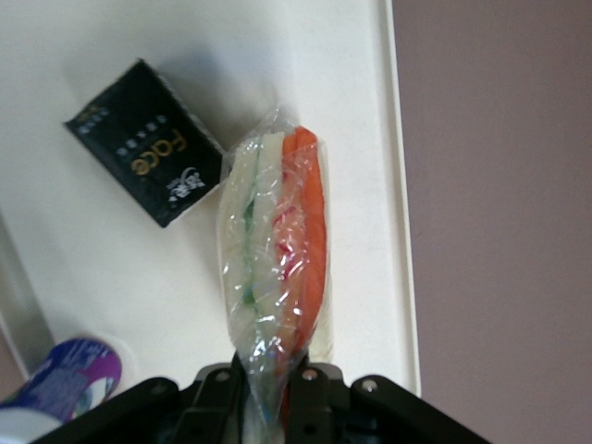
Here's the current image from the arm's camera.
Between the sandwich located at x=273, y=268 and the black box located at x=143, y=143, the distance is 10.3 cm.
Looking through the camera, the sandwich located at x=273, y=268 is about 13.7 cm away.
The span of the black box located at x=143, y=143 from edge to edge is 7.1 cm.
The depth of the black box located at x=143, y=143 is 18.5 cm.
